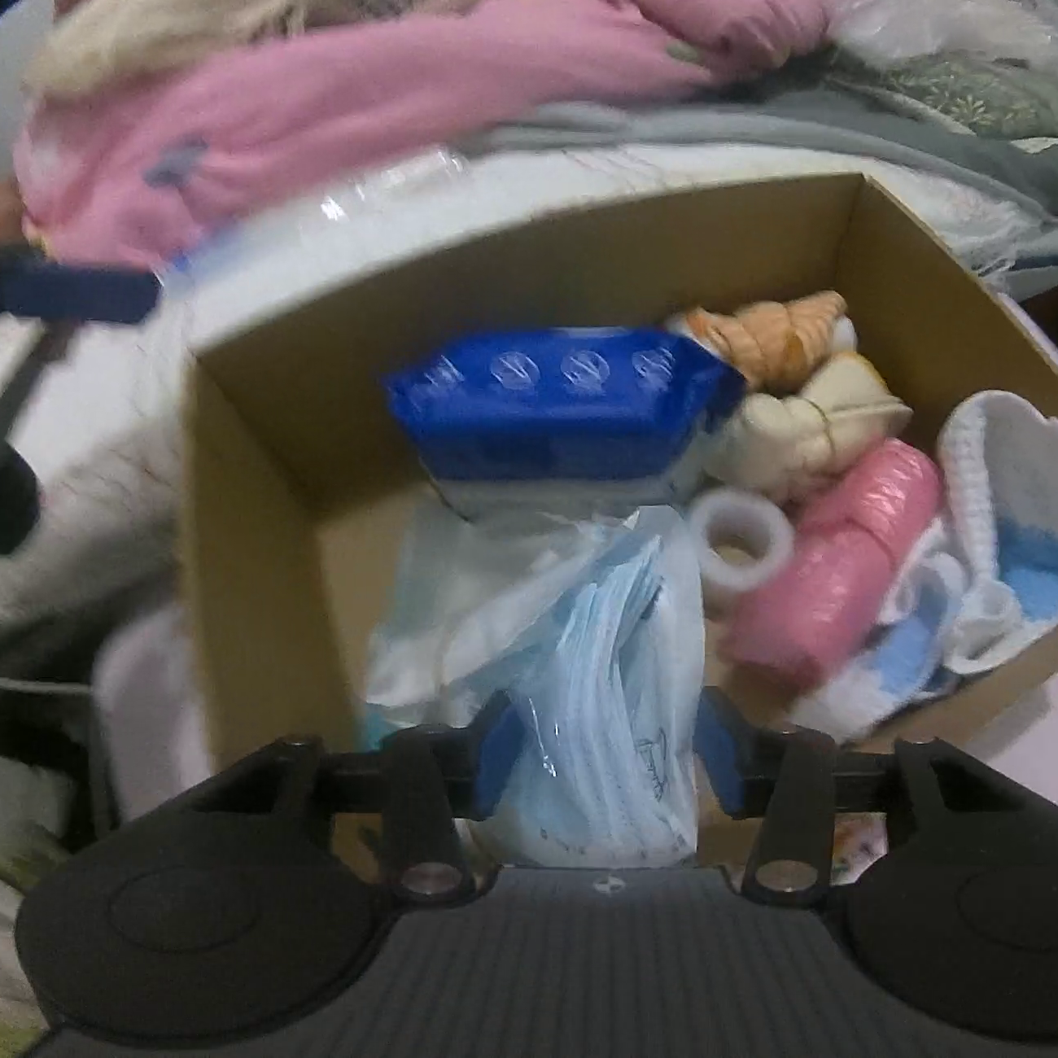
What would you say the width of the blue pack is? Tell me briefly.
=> Approximately 5.8 cm.
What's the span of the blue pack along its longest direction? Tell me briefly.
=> Probably 12.6 cm.
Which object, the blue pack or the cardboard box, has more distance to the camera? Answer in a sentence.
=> The cardboard box is further.
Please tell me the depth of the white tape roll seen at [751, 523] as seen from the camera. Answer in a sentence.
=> It's about 24.7 cm away.
